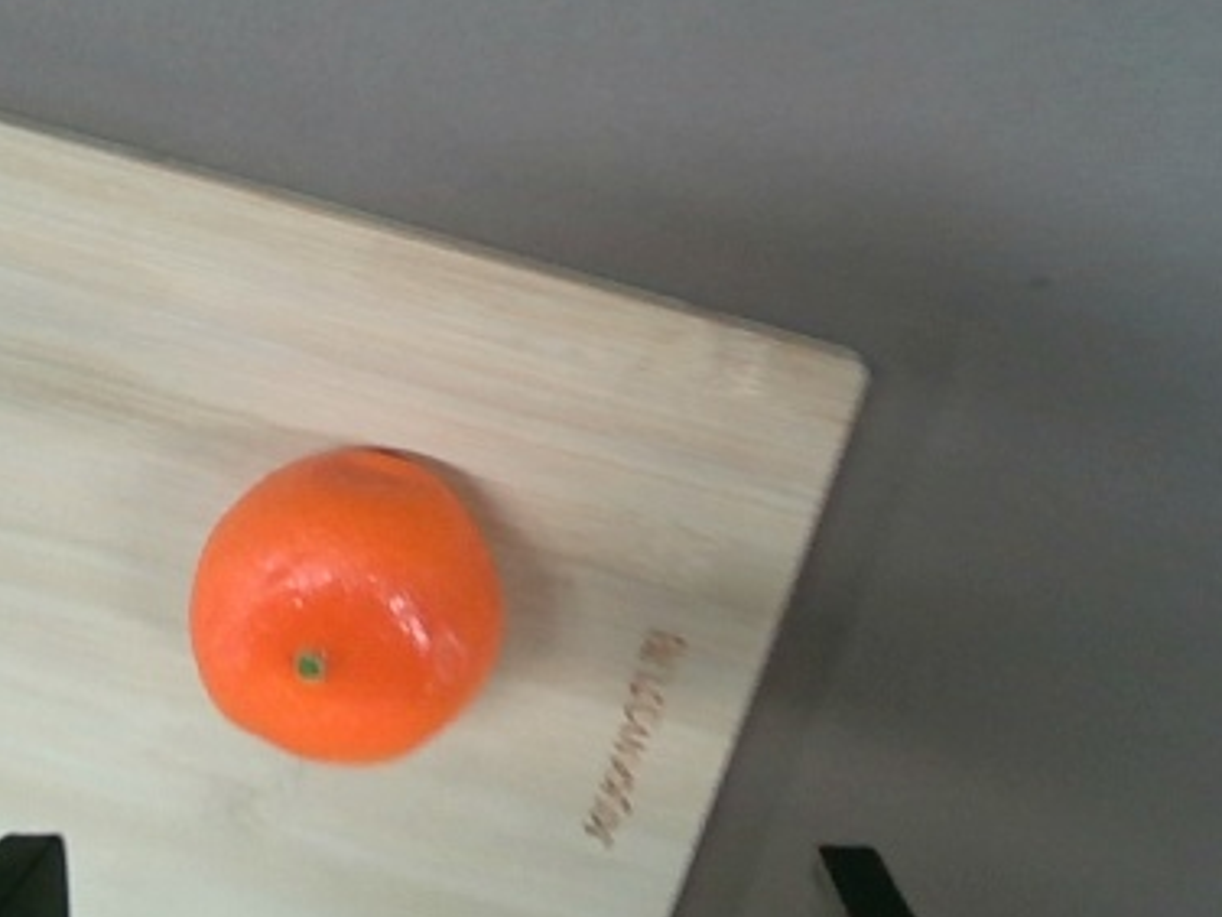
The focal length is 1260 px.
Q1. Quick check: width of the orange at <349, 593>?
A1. Roughly 7.4cm.

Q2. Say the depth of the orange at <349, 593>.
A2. Roughly 28.5cm.

